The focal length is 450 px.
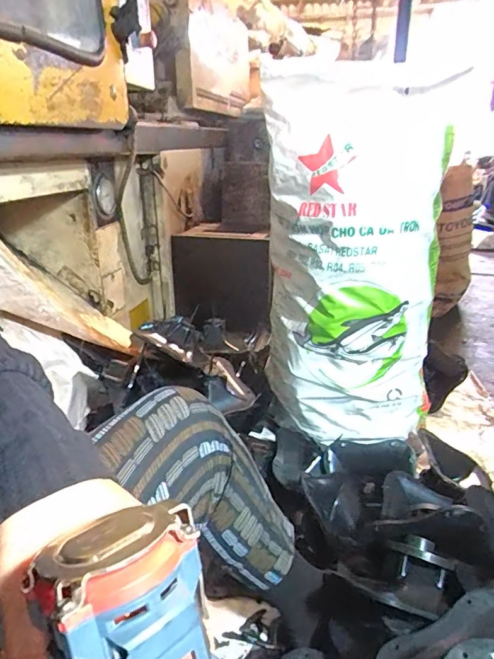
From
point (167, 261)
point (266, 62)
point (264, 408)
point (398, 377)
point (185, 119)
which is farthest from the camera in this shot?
point (185, 119)

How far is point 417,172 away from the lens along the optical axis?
34.08 inches

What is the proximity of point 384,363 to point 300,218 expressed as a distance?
1.171 feet

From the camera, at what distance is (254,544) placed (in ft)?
1.896

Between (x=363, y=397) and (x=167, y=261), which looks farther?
(x=167, y=261)

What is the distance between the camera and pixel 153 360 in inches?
43.61

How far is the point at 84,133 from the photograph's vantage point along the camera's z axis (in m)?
0.995

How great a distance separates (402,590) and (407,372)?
50.9cm

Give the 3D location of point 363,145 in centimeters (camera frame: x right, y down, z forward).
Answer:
(20.6, -32.7, 80.5)

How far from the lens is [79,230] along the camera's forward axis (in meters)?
1.229

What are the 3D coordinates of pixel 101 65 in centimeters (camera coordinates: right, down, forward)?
(-32.4, -59.1, 101.4)

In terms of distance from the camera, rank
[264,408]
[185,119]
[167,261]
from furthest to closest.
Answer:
[185,119] → [167,261] → [264,408]

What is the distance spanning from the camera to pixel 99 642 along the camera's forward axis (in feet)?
0.496

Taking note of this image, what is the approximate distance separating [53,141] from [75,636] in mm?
979

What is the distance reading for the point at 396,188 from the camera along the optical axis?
902mm

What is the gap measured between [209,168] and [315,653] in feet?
5.317

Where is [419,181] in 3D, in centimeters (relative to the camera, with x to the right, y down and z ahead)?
(33.5, -28.8, 88.2)

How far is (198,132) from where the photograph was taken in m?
1.803

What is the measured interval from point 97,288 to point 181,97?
1057mm

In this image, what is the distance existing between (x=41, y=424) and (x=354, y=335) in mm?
772

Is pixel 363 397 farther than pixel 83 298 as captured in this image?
No

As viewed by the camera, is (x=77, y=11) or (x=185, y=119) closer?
(x=77, y=11)

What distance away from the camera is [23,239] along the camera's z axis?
1273 millimetres
